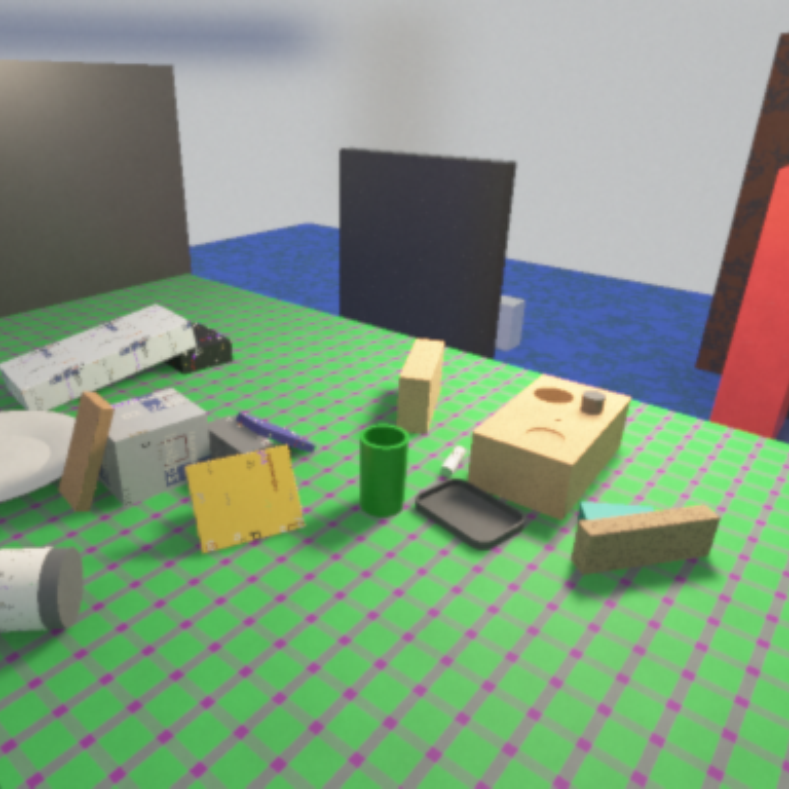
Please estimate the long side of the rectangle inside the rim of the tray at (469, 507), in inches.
4 inches
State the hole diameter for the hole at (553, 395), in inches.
2 inches
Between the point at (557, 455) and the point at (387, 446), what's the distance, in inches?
7 inches
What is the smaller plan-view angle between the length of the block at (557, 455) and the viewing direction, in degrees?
32 deg
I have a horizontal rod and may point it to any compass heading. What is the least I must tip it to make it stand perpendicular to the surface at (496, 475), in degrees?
0 deg
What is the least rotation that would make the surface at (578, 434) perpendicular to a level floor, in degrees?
89 deg
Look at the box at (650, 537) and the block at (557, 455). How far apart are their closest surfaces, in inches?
2 inches
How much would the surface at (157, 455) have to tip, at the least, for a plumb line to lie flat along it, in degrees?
0 deg
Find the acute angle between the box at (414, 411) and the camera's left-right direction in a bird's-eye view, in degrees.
79 deg
